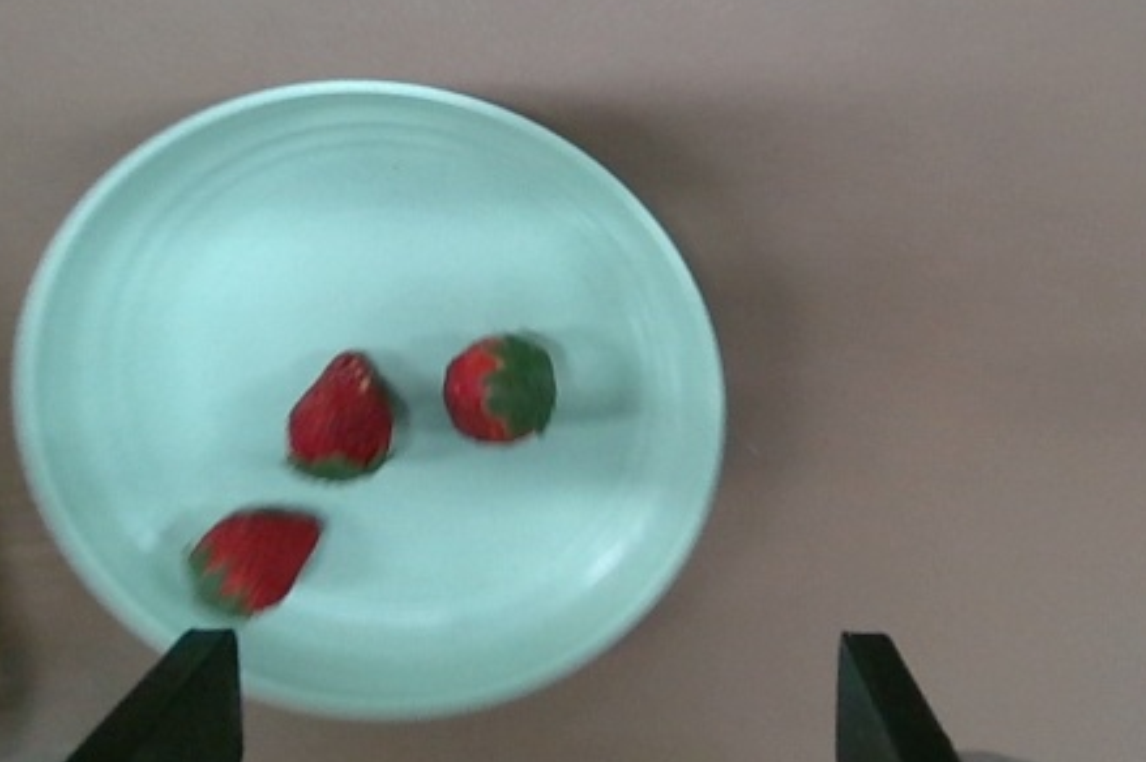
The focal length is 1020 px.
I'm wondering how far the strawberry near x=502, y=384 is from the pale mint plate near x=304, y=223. 7.4 centimetres
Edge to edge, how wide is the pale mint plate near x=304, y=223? 19.8 centimetres
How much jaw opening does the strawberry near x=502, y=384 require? 3.1 centimetres
